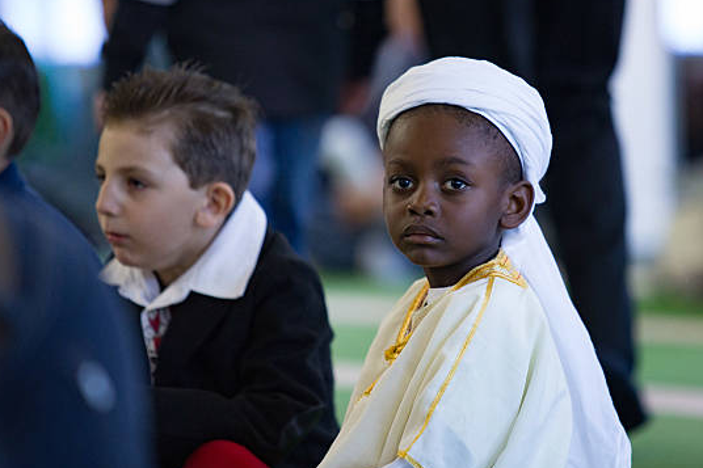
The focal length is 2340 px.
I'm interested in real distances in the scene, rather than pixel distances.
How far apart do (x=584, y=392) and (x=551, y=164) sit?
2.12 meters

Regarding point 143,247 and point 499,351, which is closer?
point 499,351

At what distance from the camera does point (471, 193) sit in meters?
3.07

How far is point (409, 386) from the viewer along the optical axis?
2.89 metres

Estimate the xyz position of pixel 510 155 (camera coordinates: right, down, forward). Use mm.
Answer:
(213, -105, 3122)

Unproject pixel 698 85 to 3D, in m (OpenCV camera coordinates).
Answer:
(2.49, -1.06, 16.76)

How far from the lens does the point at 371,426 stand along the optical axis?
2957 millimetres

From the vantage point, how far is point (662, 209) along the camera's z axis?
641 inches

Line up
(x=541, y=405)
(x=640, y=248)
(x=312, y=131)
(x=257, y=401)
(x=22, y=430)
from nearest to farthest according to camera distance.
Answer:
(x=22, y=430) < (x=541, y=405) < (x=257, y=401) < (x=312, y=131) < (x=640, y=248)

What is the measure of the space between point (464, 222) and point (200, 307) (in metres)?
0.69

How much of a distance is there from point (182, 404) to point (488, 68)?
71 centimetres

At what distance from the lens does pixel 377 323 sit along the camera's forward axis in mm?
9420

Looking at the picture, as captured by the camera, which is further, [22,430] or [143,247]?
[143,247]

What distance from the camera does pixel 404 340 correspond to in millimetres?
3136

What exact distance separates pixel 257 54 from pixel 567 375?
2.67m

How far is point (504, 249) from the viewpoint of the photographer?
10.4ft

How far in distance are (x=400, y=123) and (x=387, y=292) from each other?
8656 mm

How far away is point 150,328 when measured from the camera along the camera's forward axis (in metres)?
3.70

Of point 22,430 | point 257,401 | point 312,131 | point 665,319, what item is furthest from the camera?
point 665,319

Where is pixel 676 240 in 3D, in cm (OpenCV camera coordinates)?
(160, 3, 1154)

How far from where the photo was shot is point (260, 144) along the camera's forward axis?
5.87 meters

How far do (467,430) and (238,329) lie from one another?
86 cm

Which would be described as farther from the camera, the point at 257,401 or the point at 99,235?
the point at 99,235
